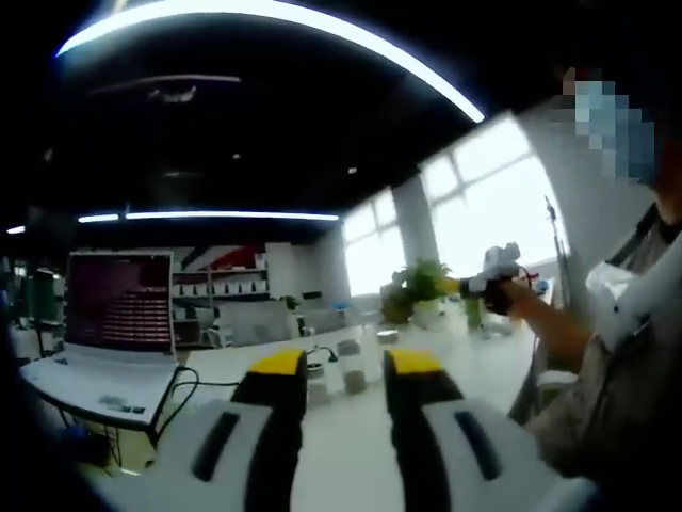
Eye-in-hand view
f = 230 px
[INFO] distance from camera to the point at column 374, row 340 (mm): 949
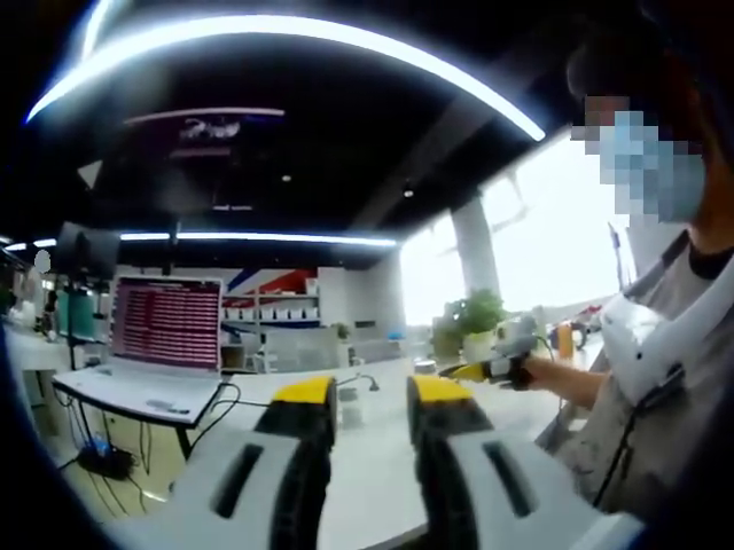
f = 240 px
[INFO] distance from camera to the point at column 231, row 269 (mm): 4969
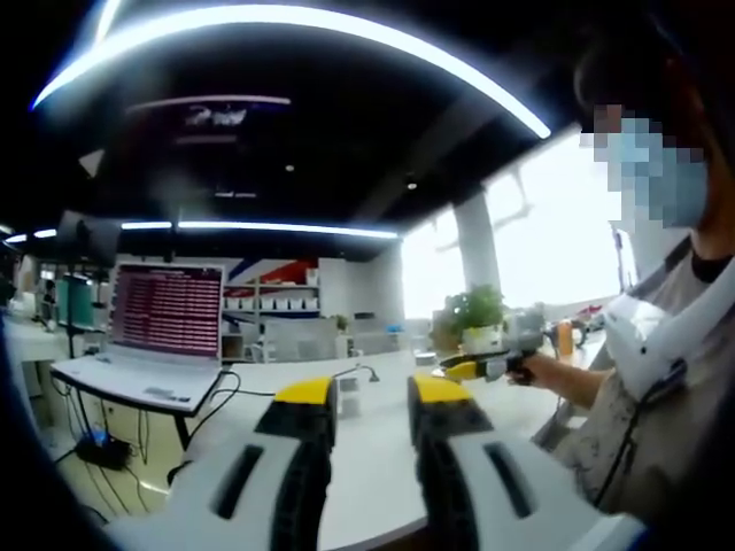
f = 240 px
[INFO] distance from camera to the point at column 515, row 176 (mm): 2462
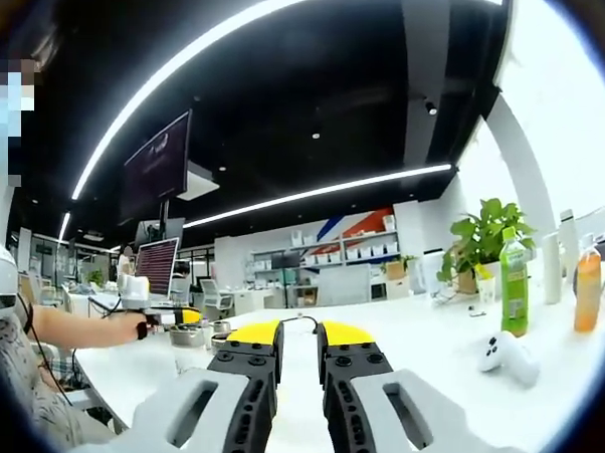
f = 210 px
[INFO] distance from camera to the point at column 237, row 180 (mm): 3936
